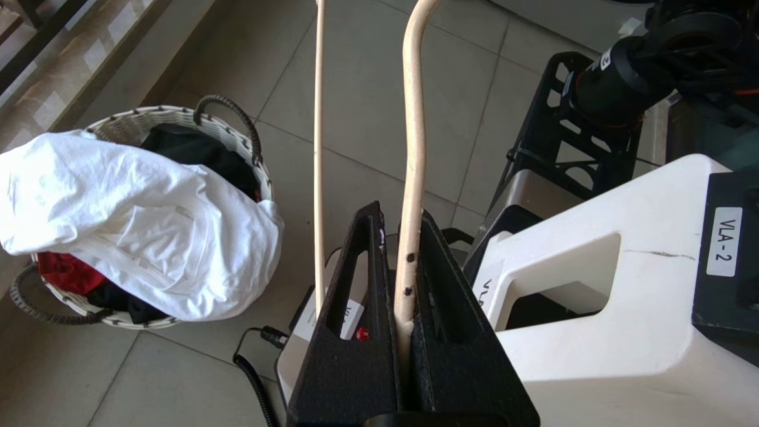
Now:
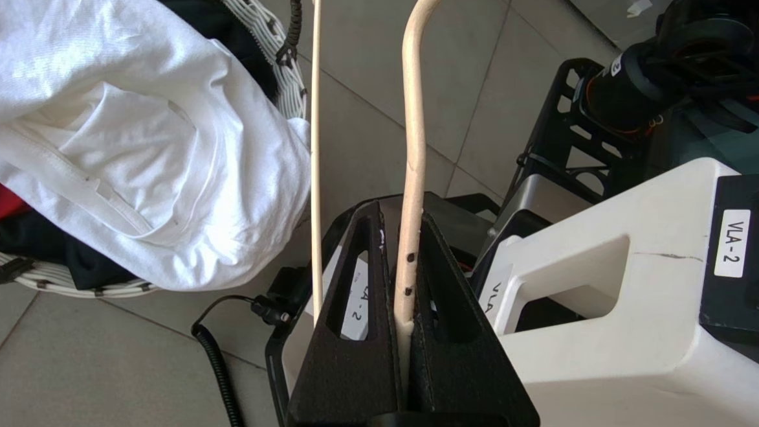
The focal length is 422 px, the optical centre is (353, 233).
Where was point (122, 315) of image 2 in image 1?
[189, 352]
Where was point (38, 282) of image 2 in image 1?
[113, 321]
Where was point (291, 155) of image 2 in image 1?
[258, 225]
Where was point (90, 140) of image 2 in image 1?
[130, 237]
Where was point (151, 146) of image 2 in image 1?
[165, 235]
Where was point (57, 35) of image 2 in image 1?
[109, 186]
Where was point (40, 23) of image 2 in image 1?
[102, 182]
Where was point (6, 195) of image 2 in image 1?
[97, 273]
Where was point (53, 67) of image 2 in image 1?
[107, 203]
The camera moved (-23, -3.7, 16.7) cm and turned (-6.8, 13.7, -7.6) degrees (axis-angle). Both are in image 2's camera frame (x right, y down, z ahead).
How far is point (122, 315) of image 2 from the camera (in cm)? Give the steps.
In image 1: (189, 352)
Lens distortion: small
With the camera's turn undone = (189, 352) rotated by (6.8, -13.7, 7.6) degrees = (51, 280)
Disparity in x = 51 - 122 = -71 px
Pixels from centre = 51 - 353 = -302 px
Depth = (focal length · move right - pixels from centre · move ahead) / disparity = (422 · (-23) - (-302) · 16.7) / (-71) = (-9706 - (-5043.4)) / (-71) = -4662.6 / (-71) = 65.7 cm
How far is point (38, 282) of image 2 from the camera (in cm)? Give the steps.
In image 1: (113, 321)
Lens distortion: small
With the camera's turn undone = (113, 321) rotated by (6.8, -13.7, 7.6) degrees = (-48, 236)
Disparity in x = -48 - 38 = -86 px
Pixels from centre = -48 - 353 = -401 px
Depth = (focal length · move right - pixels from centre · move ahead) / disparity = (422 · (-23) - (-401) · 16.7) / (-86) = (-9706 - (-6696.7)) / (-86) = -3009.3 / (-86) = 35.0 cm
